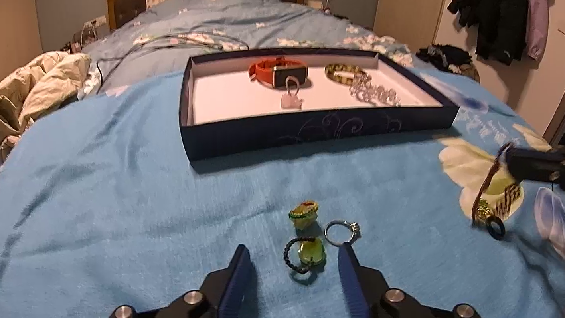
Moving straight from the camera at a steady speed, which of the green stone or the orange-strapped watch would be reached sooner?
the green stone

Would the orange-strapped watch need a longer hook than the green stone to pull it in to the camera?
yes

